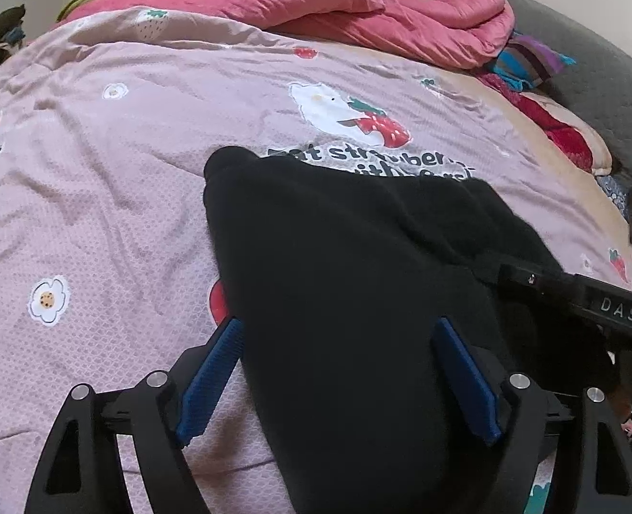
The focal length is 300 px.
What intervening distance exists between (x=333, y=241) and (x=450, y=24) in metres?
1.27

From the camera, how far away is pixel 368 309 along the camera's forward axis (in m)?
0.14

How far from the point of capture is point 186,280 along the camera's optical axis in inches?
6.75

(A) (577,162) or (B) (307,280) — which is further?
(A) (577,162)

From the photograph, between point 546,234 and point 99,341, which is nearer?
point 99,341

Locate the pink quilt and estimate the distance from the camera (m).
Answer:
[338, 2], 0.550 m

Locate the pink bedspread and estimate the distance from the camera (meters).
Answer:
[98, 189], 0.181 meters

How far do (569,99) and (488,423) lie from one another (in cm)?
151.1

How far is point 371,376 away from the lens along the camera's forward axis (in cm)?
11.9

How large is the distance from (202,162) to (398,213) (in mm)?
164

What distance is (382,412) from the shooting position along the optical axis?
11.0 centimetres

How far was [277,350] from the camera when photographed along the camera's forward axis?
0.13 m

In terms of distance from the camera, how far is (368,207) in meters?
0.18

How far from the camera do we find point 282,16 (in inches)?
19.54

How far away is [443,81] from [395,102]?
251 mm

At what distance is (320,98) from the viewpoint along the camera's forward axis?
34.6 cm

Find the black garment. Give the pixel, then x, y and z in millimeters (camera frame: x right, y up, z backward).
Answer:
(352, 285), at (18, -14, -145)

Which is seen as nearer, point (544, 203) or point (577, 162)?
point (544, 203)

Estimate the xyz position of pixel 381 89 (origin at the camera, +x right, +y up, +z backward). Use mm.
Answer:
(105, 274, -421)

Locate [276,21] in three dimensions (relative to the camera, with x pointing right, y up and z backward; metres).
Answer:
(-0.099, 0.523, -0.503)
